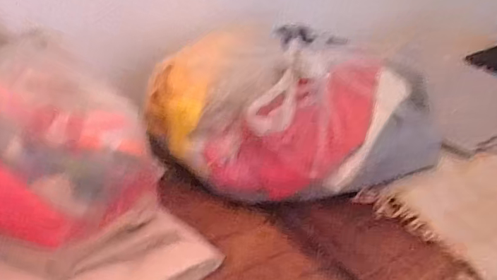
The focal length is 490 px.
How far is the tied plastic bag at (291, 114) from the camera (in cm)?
59.3
